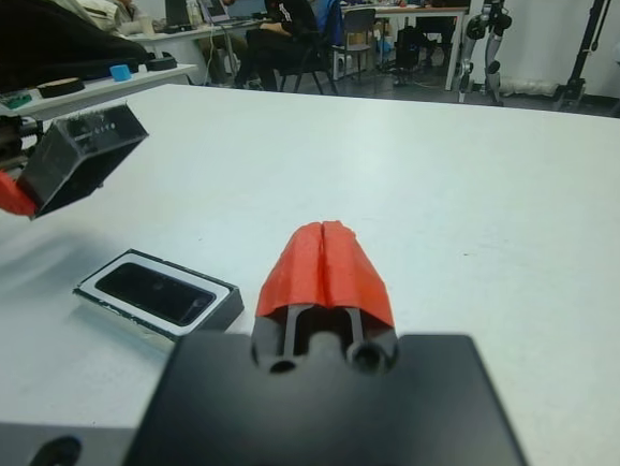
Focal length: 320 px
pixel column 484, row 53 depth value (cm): 274.1
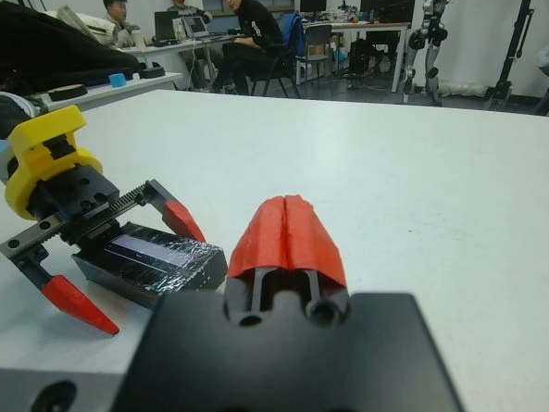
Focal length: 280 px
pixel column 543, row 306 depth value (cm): 17.5
